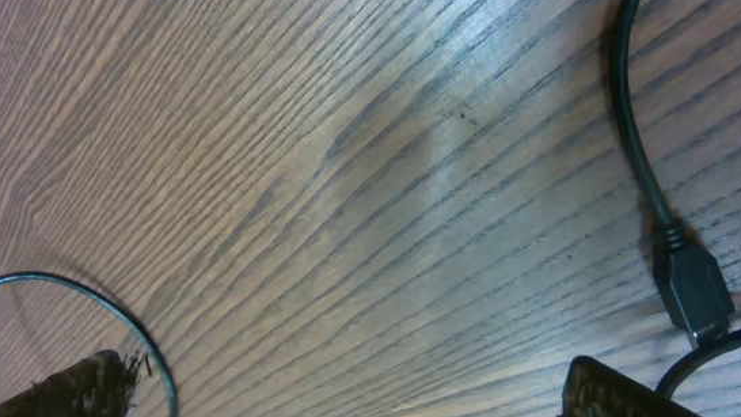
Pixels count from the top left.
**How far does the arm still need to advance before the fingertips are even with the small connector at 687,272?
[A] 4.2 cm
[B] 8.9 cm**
[A]

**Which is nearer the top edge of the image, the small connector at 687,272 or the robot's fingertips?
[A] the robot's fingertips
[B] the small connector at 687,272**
[B]

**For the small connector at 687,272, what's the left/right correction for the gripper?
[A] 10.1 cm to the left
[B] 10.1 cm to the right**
[B]

